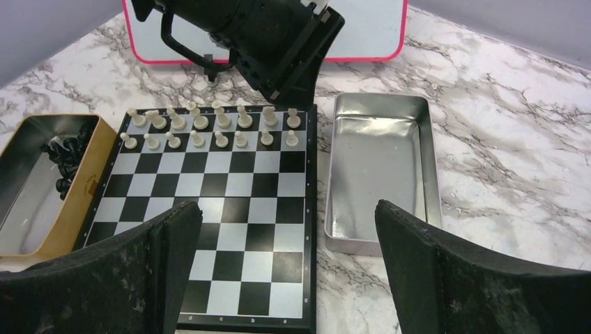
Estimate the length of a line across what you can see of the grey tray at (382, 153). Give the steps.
Actual span ~ 12.3 cm
Edge pixels: (329, 174), (436, 174)
Span in pixels = 436 - 329 = 107 px
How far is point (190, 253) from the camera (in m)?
0.135
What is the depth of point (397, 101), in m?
0.387
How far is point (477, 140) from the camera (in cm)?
39.2
